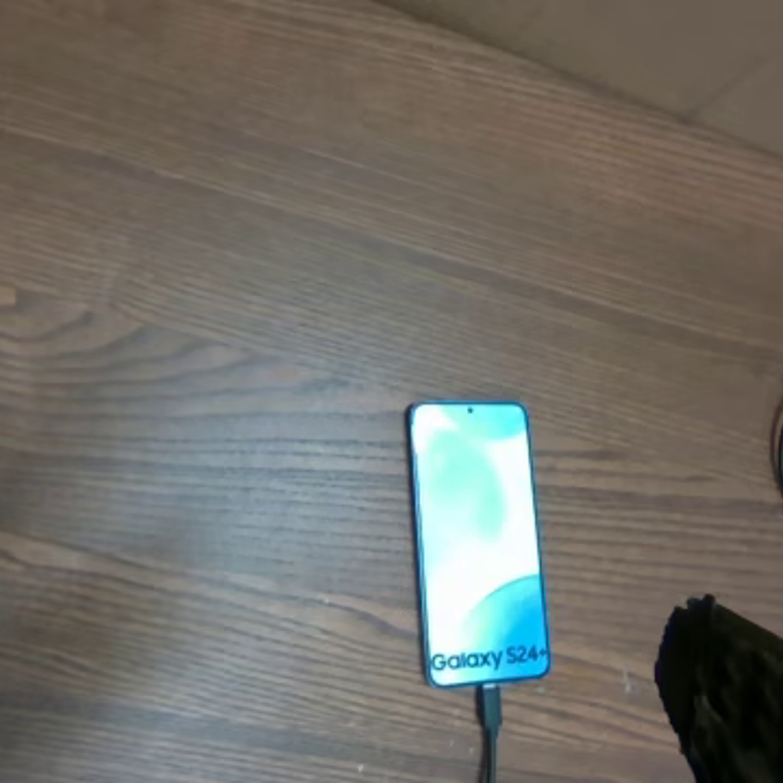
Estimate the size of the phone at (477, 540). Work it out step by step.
True size ~ 15.5 cm
Edges: (466, 403), (489, 681)
Size in the image = sqrt((489 - 466)**2 + (681 - 403)**2) = 279 px
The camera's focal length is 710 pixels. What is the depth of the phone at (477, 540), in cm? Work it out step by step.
Depth = focal length * true size / size in the image = 710 * 15.5 / 279 = 39.4 cm
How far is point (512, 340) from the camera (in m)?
0.442
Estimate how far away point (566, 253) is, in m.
0.464
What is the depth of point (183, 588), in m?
0.367
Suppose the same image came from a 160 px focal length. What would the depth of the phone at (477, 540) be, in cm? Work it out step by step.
Depth = focal length * true size / size in the image = 160 * 15.5 / 279 = 8.9 cm
